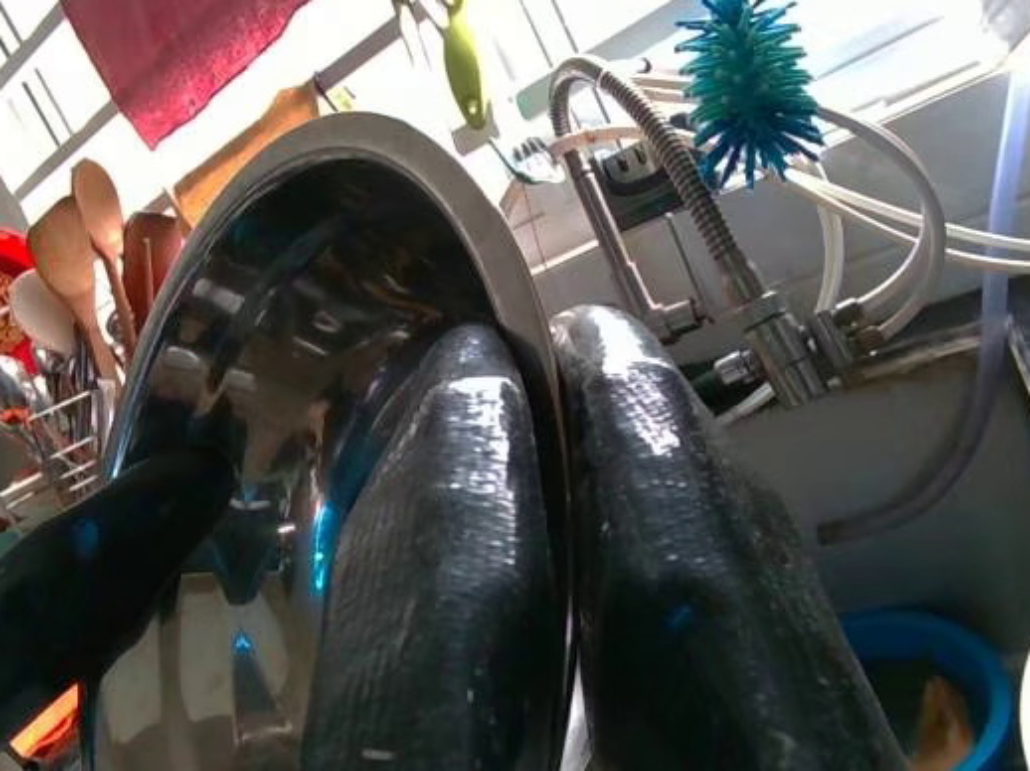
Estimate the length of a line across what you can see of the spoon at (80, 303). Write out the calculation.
Real size: about 16.6 cm
Edges: (48, 212), (107, 378)
Size in the image = sqrt((107 - 48)^2 + (378 - 212)^2) = 176 px
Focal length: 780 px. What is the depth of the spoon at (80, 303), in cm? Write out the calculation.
Depth = focal length * real size / size in the image = 780 * 16.6 / 176 = 73.6 cm
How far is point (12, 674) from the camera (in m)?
0.143
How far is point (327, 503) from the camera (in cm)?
18.4
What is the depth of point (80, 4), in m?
0.740
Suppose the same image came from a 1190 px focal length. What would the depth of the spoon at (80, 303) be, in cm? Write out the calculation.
Depth = focal length * real size / size in the image = 1190 * 16.6 / 176 = 112.2 cm
